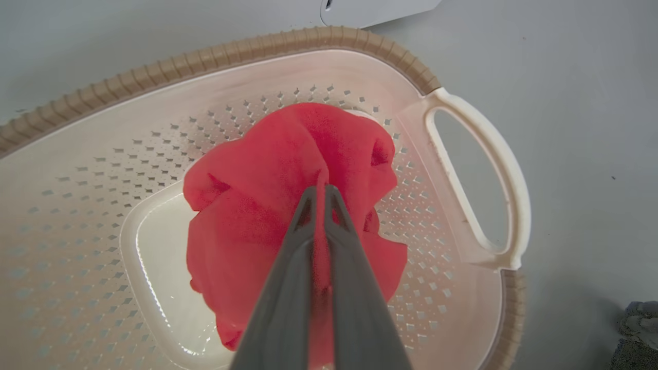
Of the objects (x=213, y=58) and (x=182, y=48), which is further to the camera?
(x=182, y=48)

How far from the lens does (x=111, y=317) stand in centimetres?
19.5

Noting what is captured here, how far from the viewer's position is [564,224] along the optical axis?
33.8cm

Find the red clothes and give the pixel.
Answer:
(257, 216)

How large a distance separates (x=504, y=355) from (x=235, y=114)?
234 mm

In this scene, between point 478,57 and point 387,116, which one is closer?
point 387,116

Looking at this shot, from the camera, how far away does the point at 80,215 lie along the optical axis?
183 millimetres

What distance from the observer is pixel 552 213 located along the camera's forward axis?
0.336 meters

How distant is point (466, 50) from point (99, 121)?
395 mm

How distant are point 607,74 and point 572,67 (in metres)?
0.069

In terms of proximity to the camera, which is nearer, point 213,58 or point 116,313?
point 213,58

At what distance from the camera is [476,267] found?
0.181 meters

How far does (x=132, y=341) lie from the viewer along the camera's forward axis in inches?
7.95

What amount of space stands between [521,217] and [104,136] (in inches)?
9.77

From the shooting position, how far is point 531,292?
1.066 feet

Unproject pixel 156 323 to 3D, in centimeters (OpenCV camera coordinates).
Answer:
(-16.1, 13.7, 23.3)

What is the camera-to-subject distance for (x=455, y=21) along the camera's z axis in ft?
1.106

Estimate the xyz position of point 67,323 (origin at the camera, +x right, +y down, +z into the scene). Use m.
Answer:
(-0.175, 0.098, 0.161)
